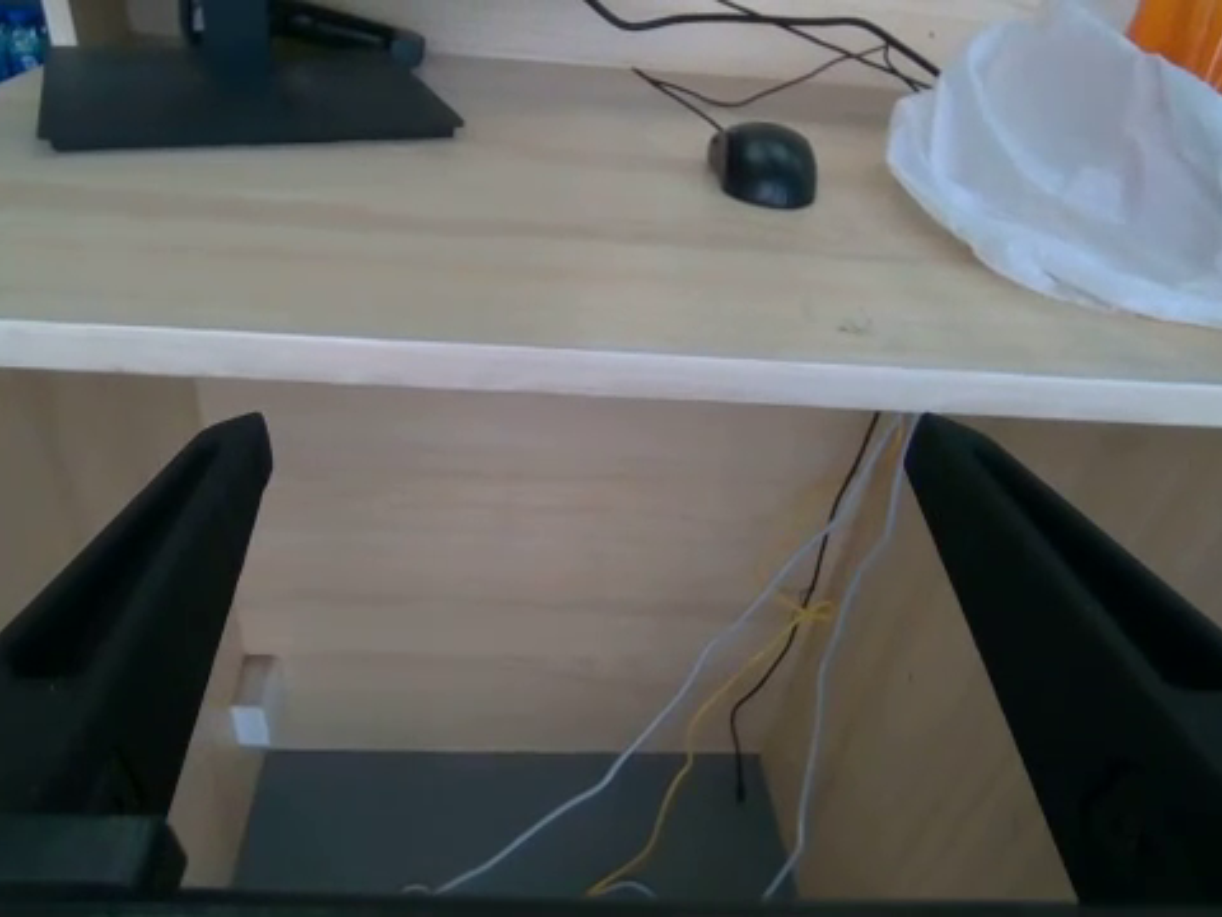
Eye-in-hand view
breadth of the black mouse (centimeters):
6
the black mouse distance from viewpoint (centimeters):
44
camera-to-open white shopping bag distance (centimeters):
35
